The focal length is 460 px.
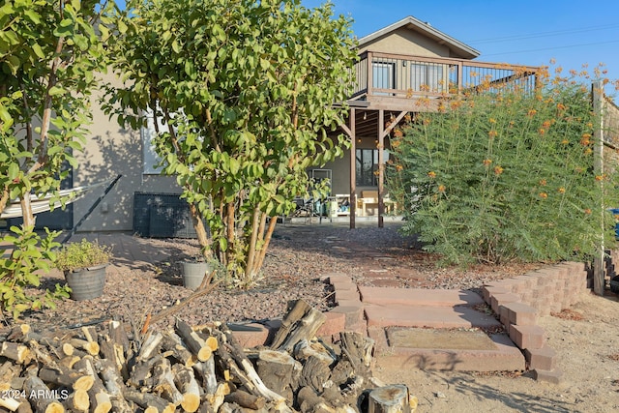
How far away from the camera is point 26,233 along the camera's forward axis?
290 cm

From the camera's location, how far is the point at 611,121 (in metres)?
6.06

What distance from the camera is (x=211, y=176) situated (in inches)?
158

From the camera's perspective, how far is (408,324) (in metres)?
3.58

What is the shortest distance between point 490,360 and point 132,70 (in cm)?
362

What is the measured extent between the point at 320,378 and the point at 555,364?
1822 mm

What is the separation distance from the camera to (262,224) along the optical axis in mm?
4504

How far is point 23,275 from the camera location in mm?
3014

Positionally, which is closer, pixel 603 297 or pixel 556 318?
pixel 556 318

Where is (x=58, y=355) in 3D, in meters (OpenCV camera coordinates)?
(-1.16, 0.69, 2.13)

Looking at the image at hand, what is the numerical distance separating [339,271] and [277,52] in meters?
2.47

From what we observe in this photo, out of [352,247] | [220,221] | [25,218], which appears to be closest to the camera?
[25,218]

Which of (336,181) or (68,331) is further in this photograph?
(336,181)

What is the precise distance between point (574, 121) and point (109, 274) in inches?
225

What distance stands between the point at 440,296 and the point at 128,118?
3254mm

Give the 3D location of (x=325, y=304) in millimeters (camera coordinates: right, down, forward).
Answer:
(125, 766, 3617)

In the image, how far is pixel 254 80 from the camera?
371cm

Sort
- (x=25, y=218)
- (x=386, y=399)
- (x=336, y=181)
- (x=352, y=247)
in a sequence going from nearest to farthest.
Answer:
1. (x=386, y=399)
2. (x=25, y=218)
3. (x=352, y=247)
4. (x=336, y=181)

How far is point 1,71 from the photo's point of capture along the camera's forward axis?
9.70 ft

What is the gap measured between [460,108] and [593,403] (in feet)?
12.8

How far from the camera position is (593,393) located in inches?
116

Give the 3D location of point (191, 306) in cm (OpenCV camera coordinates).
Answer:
(-92, 78, 361)

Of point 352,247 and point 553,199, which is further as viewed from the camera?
point 352,247
